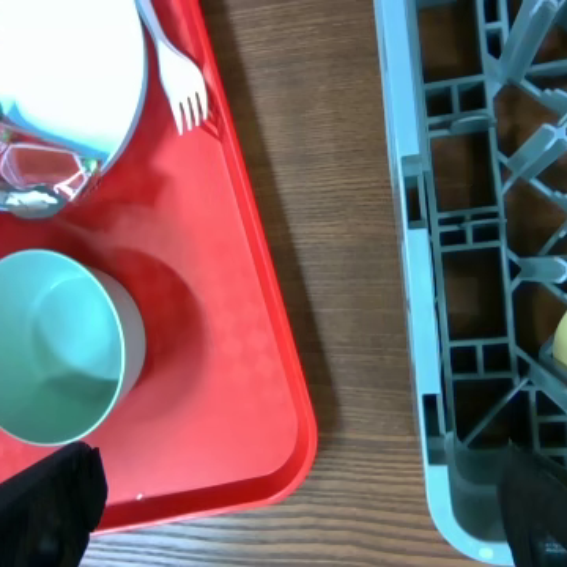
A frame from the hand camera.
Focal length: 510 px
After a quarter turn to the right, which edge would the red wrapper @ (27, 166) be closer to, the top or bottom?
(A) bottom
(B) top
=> B
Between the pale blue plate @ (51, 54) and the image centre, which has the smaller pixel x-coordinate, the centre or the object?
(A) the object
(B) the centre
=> A
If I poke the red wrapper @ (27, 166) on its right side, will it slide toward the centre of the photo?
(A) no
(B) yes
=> A
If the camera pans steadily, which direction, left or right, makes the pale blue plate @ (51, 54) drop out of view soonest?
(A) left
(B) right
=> B
